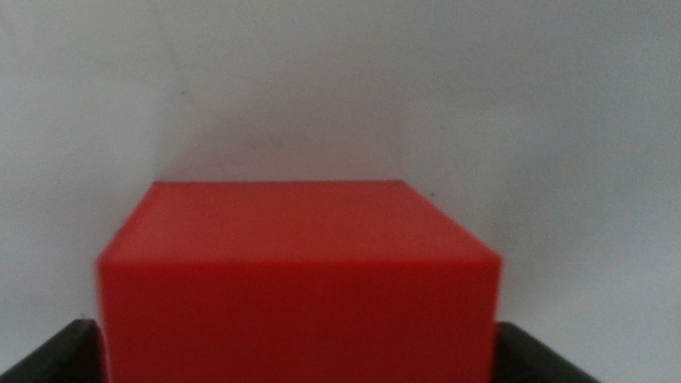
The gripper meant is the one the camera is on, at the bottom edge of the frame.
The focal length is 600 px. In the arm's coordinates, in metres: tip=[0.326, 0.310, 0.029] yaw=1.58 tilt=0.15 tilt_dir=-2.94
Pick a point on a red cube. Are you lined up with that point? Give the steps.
Red cube: pixel (300, 292)
Spot straight below the gripper: (288, 373)
Error right in the picture: about 0.000 m
Error up in the picture: about 0.027 m
Picture right, in the arm's axes = (cos(yaw), sin(yaw)) = (cos(1.58), sin(1.58)) = (-0.009, 1.000)
Picture up, in the arm's axes = (-sin(yaw), cos(yaw)) = (-1.000, -0.009)
Move = error right * picture right + error up * picture up = 0.000 * (-0.009, 1.000) + 0.027 * (-1.000, -0.009) = (-0.027, 0.000) m
New position = tip + move = (0.326, 0.310) + (-0.027, 0.000) = (0.299, 0.310) m
Distance to move = sqrt((-0.027)^2 + 0.000^2) = 0.027 m
Lined up (within 0.02 m)? 0.027 >= 0.02, so no
